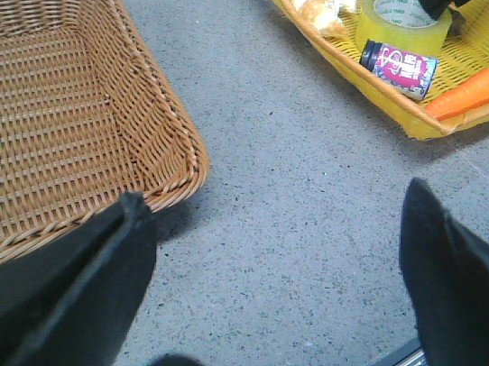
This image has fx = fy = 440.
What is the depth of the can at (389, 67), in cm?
45.9
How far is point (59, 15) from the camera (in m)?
0.486
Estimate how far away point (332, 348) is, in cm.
29.5
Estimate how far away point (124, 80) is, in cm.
39.8
